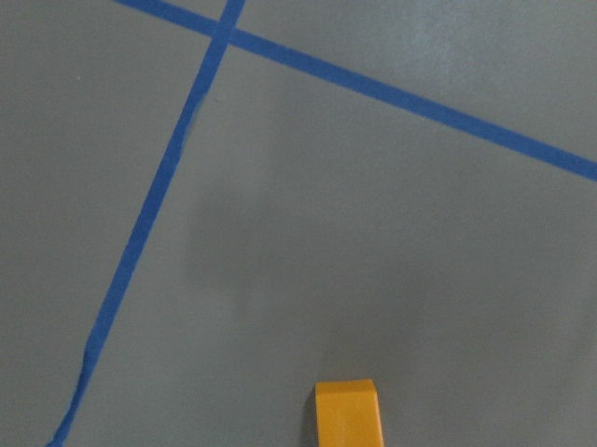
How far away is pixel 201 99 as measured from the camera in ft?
0.799

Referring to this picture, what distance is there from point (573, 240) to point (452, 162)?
7.8 centimetres

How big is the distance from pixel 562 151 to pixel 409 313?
12.2cm

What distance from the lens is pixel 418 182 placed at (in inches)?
9.39

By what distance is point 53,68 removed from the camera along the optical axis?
246 millimetres

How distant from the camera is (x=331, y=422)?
213 mm

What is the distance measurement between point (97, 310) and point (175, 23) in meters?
0.169

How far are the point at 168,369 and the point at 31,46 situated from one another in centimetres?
20.1

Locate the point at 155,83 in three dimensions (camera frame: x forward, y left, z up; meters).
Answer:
(0.244, 0.082, 0.079)

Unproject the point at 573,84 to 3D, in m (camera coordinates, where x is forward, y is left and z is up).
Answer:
(0.237, -0.151, 0.076)

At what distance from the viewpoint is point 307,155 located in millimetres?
241

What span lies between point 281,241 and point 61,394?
0.496 ft

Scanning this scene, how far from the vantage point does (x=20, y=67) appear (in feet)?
0.810

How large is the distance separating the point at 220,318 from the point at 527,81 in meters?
0.215

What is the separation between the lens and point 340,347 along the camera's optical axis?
0.238 m

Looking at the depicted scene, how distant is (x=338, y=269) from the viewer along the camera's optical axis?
9.41 inches

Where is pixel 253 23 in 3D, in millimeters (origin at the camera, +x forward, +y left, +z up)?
(244, 26, 112)

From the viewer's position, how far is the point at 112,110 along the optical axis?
24.5cm
